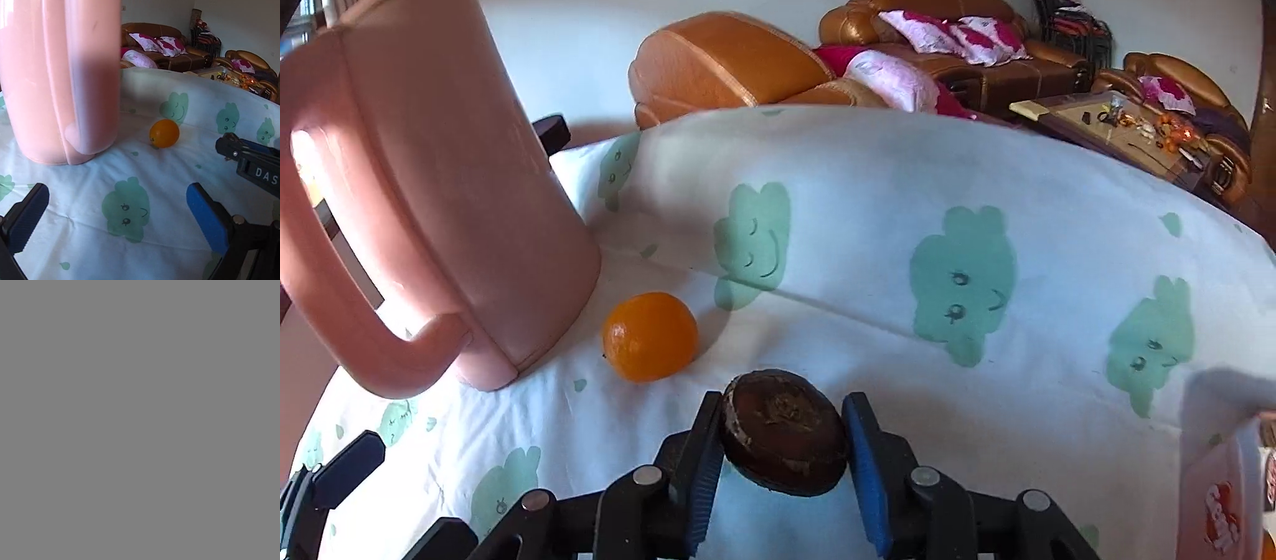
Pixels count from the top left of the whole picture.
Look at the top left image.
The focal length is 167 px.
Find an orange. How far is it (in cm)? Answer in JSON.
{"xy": [164, 133], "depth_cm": 19.7}
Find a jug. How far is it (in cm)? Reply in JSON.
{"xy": [57, 60], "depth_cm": 11.0}
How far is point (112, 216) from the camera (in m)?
0.138
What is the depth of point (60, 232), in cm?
12.3
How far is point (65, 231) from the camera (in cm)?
12.4
